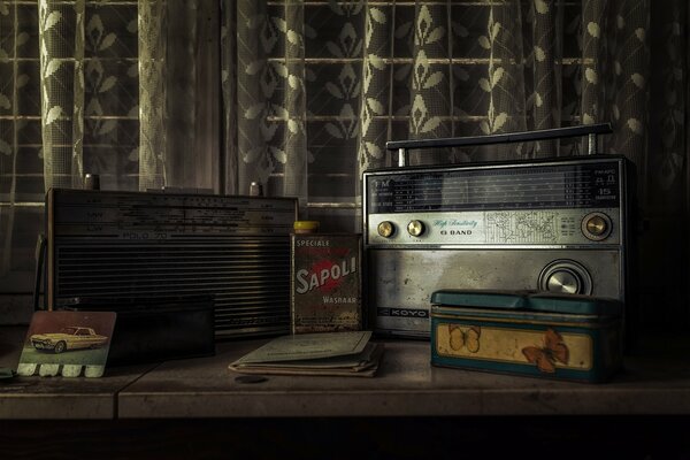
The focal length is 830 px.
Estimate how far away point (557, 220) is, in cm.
95.2
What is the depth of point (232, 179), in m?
1.21
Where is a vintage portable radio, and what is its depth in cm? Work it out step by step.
Location: (495, 228)
Edge pixels: (366, 248), (630, 207)
Apparent size = √((630 - 366)² + (248 - 207)²) = 267 px
True size ≈ 31.5 cm
Depth = focal length × true size / apparent size = 830 × 31.5 / 267 = 97.9 cm
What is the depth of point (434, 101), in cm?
117.5
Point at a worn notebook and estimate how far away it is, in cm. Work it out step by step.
Location: (314, 355)
Edge pixels: (230, 365), (382, 352)
Apparent size = √((382 - 230)² + (365 - 352)²) = 153 px
True size ≈ 15.9 cm
Depth = focal length × true size / apparent size = 830 × 15.9 / 153 = 86.3 cm
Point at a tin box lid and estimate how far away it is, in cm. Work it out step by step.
Location: (528, 301)
Edge pixels: (431, 297), (620, 306)
Apparent size = √((620 - 431)² + (306 - 297)²) = 189 px
True size ≈ 18.9 cm
Depth = focal length × true size / apparent size = 830 × 18.9 / 189 = 83.0 cm
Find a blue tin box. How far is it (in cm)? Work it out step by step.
Location: (526, 334)
Edge pixels: (431, 324), (620, 340)
Apparent size = √((620 - 431)² + (340 - 324)²) = 190 px
True size ≈ 18.9 cm
Depth = focal length × true size / apparent size = 830 × 18.9 / 190 = 82.6 cm
